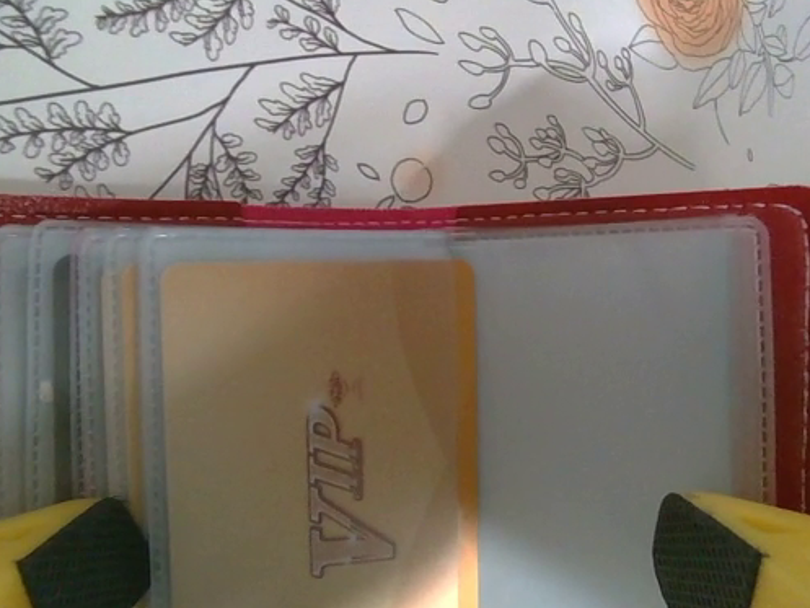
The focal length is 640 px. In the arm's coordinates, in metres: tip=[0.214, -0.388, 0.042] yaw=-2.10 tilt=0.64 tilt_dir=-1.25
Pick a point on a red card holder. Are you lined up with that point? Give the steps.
Red card holder: at (341, 214)
Spot straight below the gripper: (374, 514)
Error right in the picture ~ 0.004 m
Error up in the picture ~ 0.050 m
Picture right, in the arm's axes = (cos(yaw), sin(yaw)) = (cos(-2.10), sin(-2.10)) = (-0.505, -0.863)
Picture up, in the arm's axes = (-sin(yaw), cos(yaw)) = (0.863, -0.505)
Move = error right * picture right + error up * picture up = 0.004 * (-0.505, -0.863) + 0.050 * (0.863, -0.505) = (0.041, -0.029) m
New position = tip + move = (0.214, -0.388) + (0.041, -0.029) = (0.255, -0.417) m
Length of the move = sqrt(0.041**2 + (-0.029)**2) = 0.050 m
Lined up (within 0.02 m)? 0.050 >= 0.02, so no
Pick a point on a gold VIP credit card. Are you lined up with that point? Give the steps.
Gold VIP credit card: at (316, 455)
Spot straight below the gripper: (374, 514)
Error right in the picture ~ -0.009 m
Error up in the picture ~ 0.010 m
Picture right, in the arm's axes = (cos(yaw), sin(yaw)) = (cos(-2.10), sin(-2.10)) = (-0.505, -0.863)
Picture up, in the arm's axes = (-sin(yaw), cos(yaw)) = (0.863, -0.505)
Move = error right * picture right + error up * picture up = -0.009 * (-0.505, -0.863) + 0.010 * (0.863, -0.505) = (0.013, 0.003) m
New position = tip + move = (0.214, -0.388) + (0.013, 0.003) = (0.227, -0.385) m
Length of the move = sqrt(0.013**2 + 0.003**2) = 0.013 m
Lined up (within 0.02 m)? 0.013 < 0.02, so yes
